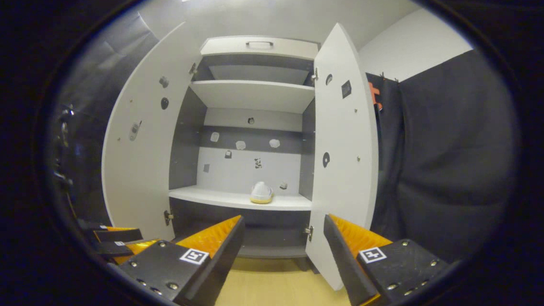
the handle at pixel (x=259, y=42) camera distance (millimeters): 527
closer to viewer the point at (x=320, y=55) vs the point at (x=335, y=199): point at (x=335, y=199)
depth of the point at (x=322, y=63) (millimeters): 433
depth at the point at (x=400, y=233) (millimeters): 702
